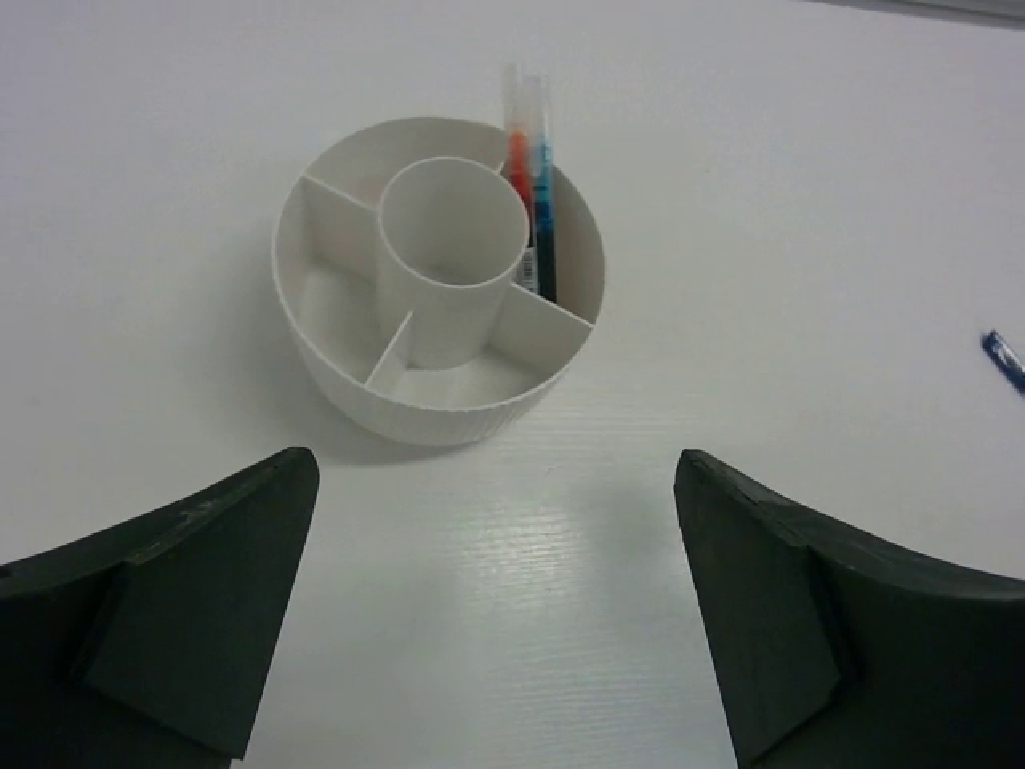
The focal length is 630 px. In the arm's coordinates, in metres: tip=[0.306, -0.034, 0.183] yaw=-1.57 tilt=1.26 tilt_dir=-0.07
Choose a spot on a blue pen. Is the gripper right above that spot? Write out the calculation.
Blue pen: pixel (546, 225)
Going straight down, the gripper lands at: (432, 552)
Gap right in the picture ≈ 0.041 m
Gap up in the picture ≈ 0.144 m
Picture right, in the arm's axes = (cos(yaw), sin(yaw)) = (cos(-1.57), sin(-1.57)) = (0.001, -1.000)
Picture up, in the arm's axes = (-sin(yaw), cos(yaw)) = (1.000, 0.001)
Move = gap right × picture right + gap up × picture up = 0.041 × (0.001, -1.000) + 0.144 × (1.000, 0.001) = (0.144, -0.041) m
Target = tip + move = (0.306, -0.034) + (0.144, -0.041) = (0.450, -0.075) m
Length of the move = √(0.144² + (-0.041)²) = 0.150 m
Lined up (within 0.02 m)? 0.150 ≥ 0.02, so no
